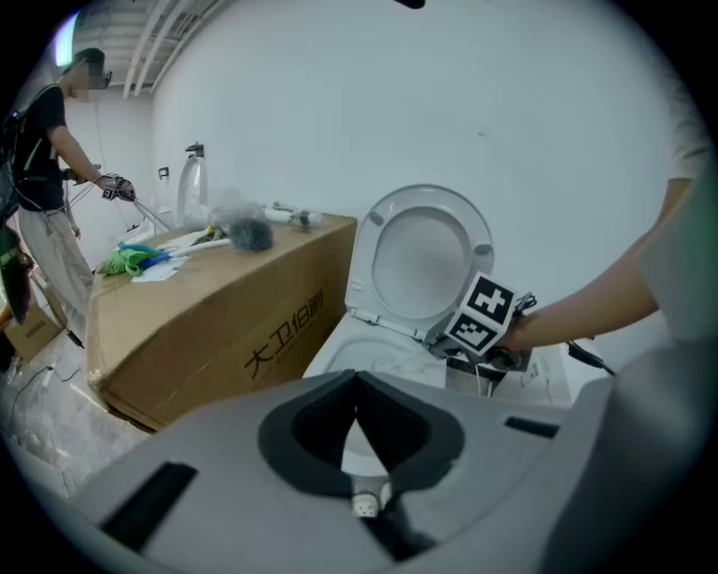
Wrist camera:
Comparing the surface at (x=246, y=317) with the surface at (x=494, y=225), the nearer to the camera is the surface at (x=246, y=317).
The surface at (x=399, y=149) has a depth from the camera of 47.9 centimeters.
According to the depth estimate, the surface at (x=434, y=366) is 45.5 centimeters from the camera.
